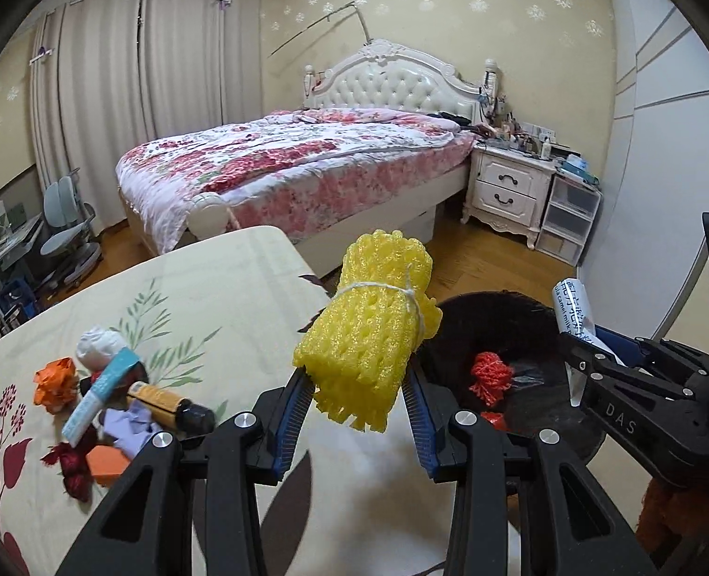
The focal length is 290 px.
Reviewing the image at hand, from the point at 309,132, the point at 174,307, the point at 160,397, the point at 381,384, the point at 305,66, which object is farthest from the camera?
the point at 305,66

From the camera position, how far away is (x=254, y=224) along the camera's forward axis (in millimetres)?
648

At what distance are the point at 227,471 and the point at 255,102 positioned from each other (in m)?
3.481

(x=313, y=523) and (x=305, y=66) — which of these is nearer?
(x=313, y=523)

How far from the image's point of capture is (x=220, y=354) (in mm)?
208

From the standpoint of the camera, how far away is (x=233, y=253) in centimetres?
33.0

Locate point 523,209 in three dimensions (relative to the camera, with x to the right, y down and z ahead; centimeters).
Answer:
(102.6, -48.1, 148.8)

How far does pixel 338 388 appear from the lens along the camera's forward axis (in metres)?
0.099

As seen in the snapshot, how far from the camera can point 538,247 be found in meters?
1.567

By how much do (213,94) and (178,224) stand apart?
2.678 m

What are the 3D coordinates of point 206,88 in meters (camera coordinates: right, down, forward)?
(-1.473, -2.007, 2.072)

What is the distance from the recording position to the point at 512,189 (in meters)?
1.475

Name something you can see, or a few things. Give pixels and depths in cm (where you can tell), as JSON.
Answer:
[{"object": "bed", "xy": [297, 167], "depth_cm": 72.4}, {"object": "white tufted headboard", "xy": [390, 81], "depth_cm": 188.1}, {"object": "grey desk chair", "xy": [68, 232]}, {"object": "curtains", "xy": [120, 73]}, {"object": "white nightstand", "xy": [510, 191], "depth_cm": 148.6}, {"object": "cream wall", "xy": [516, 41]}]

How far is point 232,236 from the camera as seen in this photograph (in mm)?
368

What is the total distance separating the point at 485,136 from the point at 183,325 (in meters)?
1.980

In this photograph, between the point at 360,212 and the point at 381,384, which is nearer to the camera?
the point at 381,384

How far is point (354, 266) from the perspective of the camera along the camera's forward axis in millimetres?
125

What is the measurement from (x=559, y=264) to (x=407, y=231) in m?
1.031
